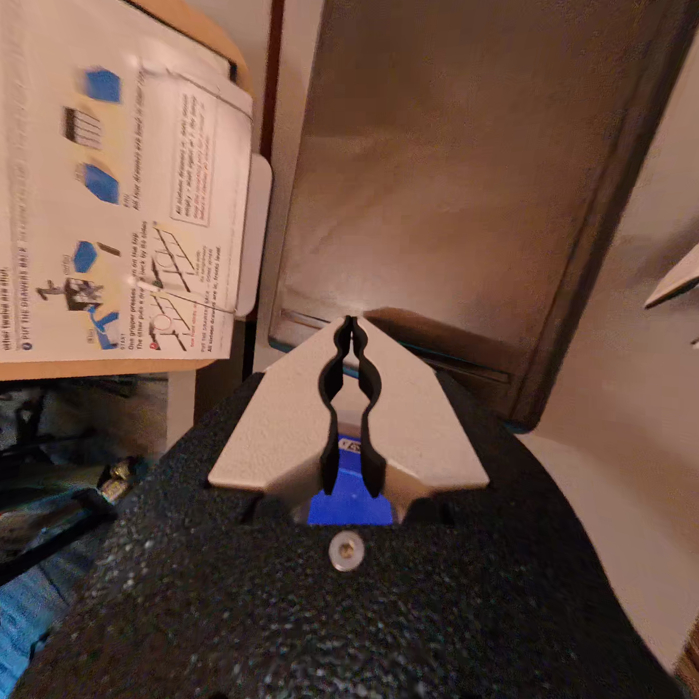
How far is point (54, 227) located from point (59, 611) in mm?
3678

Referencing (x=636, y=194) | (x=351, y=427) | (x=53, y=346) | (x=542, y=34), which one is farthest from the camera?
(x=351, y=427)

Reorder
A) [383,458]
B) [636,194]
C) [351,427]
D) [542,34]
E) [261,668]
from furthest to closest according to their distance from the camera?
[351,427] → [636,194] → [542,34] → [383,458] → [261,668]

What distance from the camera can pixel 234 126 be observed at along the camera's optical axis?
11.22 inches

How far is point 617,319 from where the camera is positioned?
0.295m

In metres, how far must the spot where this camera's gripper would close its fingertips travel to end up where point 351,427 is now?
0.293

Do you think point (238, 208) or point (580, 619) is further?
point (238, 208)

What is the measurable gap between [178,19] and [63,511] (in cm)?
265.8

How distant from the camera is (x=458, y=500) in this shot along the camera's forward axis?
6.2cm

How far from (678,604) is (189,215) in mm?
650

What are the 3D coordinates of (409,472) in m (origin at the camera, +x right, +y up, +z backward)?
(0.014, -0.028, -0.066)

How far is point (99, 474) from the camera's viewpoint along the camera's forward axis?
1569 mm

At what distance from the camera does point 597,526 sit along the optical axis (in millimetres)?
328

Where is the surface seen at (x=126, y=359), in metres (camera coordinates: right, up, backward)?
(-0.222, -0.010, -0.292)

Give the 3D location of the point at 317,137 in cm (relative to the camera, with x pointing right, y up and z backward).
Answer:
(-1.7, 11.6, -16.1)

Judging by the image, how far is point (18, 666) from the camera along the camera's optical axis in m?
2.748

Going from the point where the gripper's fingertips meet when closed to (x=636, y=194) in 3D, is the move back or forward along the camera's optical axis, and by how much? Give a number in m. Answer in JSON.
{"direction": "forward", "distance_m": 0.125}

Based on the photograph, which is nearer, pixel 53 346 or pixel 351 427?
pixel 53 346

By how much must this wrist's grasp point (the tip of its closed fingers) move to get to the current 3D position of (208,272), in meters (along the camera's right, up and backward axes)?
(-0.148, 0.067, -0.156)

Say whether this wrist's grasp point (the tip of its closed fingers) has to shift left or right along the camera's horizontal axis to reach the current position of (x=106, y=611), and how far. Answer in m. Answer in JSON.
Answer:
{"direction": "left", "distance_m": 0.038}

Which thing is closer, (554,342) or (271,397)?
(271,397)

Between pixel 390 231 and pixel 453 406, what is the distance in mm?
104

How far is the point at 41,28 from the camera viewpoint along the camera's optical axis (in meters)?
0.209

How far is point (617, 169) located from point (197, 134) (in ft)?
1.062

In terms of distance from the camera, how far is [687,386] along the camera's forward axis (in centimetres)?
28.4

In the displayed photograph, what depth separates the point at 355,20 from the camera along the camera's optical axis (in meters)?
0.147

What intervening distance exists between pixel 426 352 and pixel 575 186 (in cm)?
9.5
